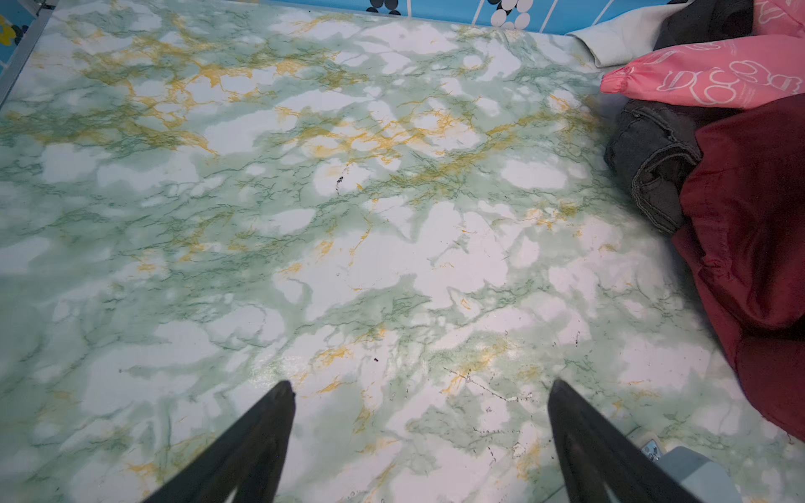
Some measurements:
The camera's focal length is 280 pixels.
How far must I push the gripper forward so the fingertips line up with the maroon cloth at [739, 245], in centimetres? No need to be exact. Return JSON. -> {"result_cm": 19}
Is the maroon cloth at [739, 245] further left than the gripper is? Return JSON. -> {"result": false}
